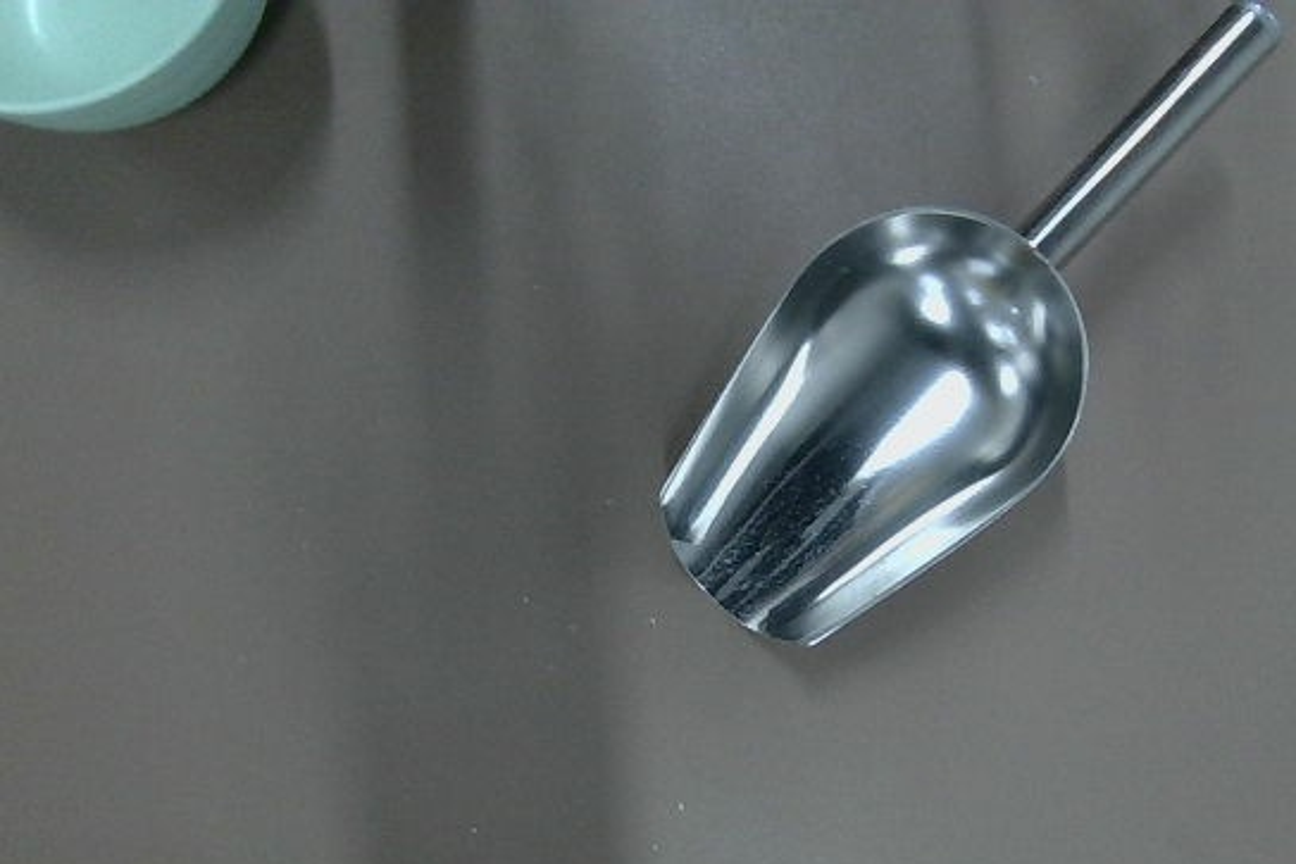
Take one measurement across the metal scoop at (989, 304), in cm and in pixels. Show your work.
True size: about 8.0 cm
Endpoints: (917, 210), (1076, 418)
Apparent size = sqrt((1076 - 917)^2 + (418 - 210)^2) = 262 px
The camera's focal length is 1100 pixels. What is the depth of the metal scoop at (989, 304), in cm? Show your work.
Depth = focal length * true size / apparent size = 1100 * 8.0 / 262 = 33.6 cm
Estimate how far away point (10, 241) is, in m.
0.381
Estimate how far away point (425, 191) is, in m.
0.378
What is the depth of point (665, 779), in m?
0.371
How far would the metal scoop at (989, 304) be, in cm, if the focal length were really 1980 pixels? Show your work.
Depth = focal length * true size / apparent size = 1980 * 8.0 / 262 = 60.5 cm
